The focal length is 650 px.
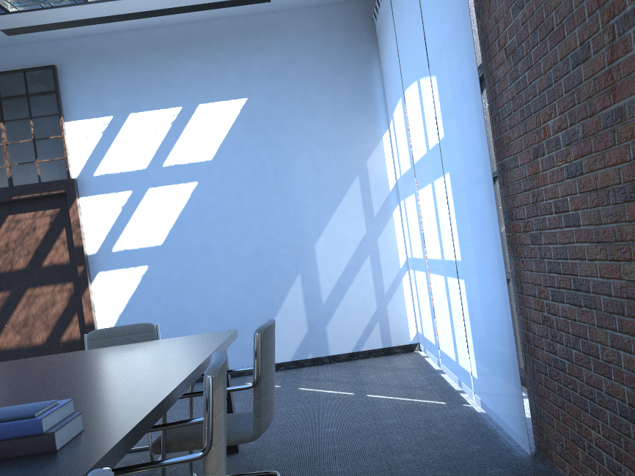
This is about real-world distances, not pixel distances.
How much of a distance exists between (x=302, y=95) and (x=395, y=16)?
69.6 inches

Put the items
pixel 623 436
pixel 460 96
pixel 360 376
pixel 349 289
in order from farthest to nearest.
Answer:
pixel 349 289
pixel 360 376
pixel 460 96
pixel 623 436

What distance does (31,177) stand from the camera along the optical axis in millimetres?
7266

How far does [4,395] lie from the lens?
3.02m

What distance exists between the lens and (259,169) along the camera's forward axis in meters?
7.31

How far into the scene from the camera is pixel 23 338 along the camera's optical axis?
7.33 metres

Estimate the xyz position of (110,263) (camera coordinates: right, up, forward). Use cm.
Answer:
(-230, -29, 729)

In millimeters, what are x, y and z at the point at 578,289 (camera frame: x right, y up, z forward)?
(1080, -214, 2658)

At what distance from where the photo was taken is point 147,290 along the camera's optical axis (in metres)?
7.28

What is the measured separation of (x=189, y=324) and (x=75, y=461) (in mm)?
5648

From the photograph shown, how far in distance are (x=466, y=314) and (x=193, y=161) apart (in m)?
3.95

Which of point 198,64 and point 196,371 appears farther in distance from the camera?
point 198,64

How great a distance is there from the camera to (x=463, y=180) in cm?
410

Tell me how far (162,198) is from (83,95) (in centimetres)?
144

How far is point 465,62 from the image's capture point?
3657 millimetres

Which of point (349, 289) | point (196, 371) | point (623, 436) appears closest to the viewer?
point (623, 436)

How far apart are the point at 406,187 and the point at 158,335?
2981mm

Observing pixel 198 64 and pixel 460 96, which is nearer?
pixel 460 96

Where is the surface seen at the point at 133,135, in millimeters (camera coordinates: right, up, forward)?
(-2050, 1136, 7318)

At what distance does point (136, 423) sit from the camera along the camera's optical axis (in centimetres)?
204

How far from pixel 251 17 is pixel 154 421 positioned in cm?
600

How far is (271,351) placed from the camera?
138 inches
